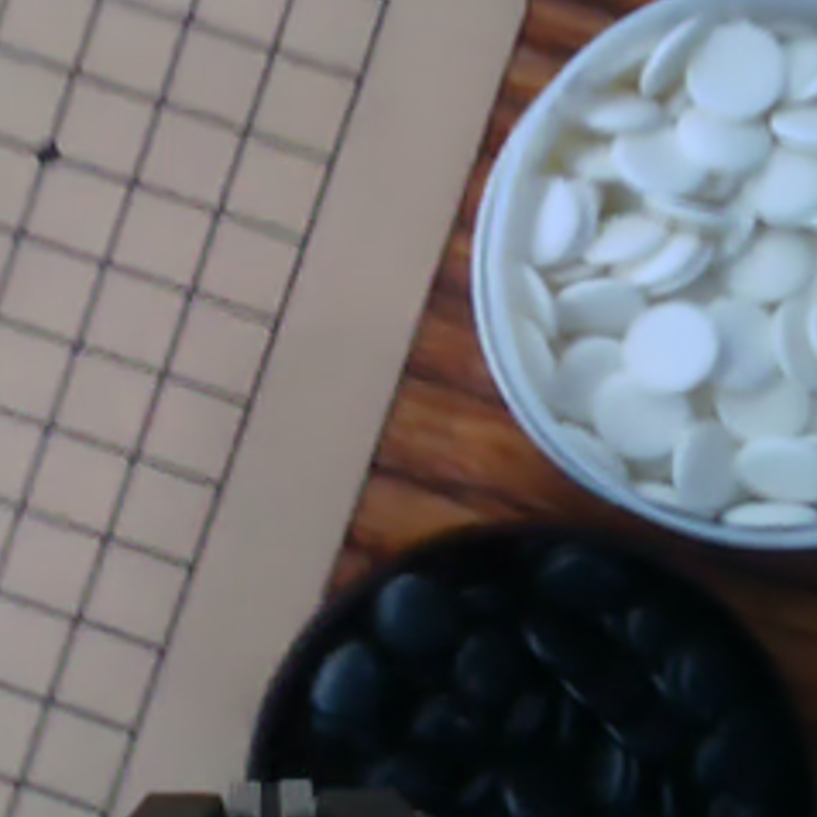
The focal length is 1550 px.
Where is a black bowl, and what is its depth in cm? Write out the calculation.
Location: (530, 684)
Edges: (311, 624), (809, 755)
Size in pixels = sqrt((809 - 311)**2 + (755 - 624)**2) = 515 px
Real size ~ 11.4 cm
Depth = focal length * real size / size in pixels = 1550 * 11.4 / 515 = 34.3 cm
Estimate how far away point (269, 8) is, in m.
0.398
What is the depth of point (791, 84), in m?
0.348
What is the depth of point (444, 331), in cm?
39.4
